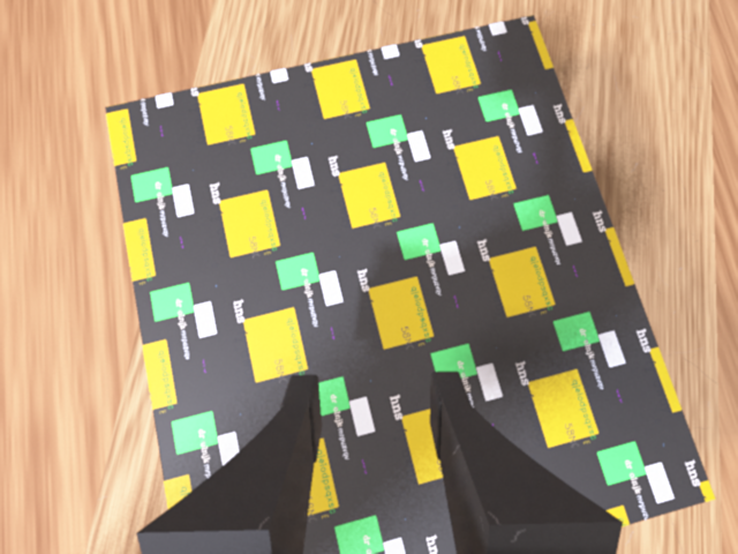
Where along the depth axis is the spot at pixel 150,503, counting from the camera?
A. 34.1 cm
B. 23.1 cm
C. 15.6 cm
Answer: B.
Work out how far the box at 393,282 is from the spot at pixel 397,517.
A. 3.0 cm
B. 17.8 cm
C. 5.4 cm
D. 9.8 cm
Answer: D.
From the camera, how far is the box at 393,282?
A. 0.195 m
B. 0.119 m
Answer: A.
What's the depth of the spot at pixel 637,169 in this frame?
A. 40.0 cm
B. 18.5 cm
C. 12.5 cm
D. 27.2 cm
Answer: D.
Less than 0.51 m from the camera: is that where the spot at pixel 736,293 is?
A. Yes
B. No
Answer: A.
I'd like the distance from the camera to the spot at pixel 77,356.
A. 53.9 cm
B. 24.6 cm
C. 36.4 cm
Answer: B.
